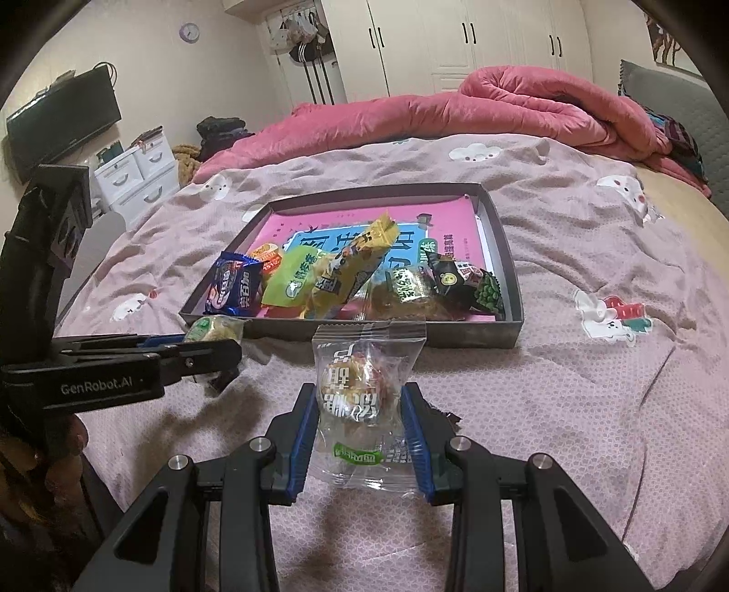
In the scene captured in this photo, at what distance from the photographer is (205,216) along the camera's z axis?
453 millimetres

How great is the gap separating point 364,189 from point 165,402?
13.28 inches

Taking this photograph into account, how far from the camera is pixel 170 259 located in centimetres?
36.8

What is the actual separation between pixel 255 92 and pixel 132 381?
329.2cm

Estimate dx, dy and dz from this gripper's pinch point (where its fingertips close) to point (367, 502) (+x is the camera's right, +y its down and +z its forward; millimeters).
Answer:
(2, 64, 0)

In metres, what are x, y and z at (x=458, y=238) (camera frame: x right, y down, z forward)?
(0.100, -0.083, 0.270)

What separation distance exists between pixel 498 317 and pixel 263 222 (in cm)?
32.8

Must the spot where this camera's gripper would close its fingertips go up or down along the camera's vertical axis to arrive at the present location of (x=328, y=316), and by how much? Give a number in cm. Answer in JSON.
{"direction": "up", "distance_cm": 3.8}

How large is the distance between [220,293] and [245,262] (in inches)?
1.54

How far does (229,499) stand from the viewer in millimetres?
53

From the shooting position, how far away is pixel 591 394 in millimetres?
132

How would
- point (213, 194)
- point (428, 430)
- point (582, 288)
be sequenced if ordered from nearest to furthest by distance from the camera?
point (428, 430) → point (582, 288) → point (213, 194)

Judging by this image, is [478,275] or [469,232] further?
[469,232]

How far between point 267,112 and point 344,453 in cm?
338.6

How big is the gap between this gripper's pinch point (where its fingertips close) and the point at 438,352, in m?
0.081

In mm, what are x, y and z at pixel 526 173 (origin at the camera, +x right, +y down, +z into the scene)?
(243, -214, 319)

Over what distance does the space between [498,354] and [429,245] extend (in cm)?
14.3

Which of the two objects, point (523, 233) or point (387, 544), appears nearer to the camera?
point (387, 544)

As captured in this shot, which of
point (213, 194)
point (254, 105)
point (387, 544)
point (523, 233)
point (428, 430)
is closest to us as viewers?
point (428, 430)

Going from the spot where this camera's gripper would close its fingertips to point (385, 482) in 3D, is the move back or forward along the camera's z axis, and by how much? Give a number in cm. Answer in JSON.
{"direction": "back", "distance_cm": 2.6}

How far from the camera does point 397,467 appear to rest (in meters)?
0.105

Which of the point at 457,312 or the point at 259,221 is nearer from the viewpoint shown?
the point at 457,312

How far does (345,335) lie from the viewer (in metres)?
0.129

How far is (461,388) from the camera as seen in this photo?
16.9cm

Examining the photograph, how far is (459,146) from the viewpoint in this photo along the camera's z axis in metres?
0.417

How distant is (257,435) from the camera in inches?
6.83

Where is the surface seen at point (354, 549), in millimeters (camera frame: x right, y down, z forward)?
(-4, 122, 110)
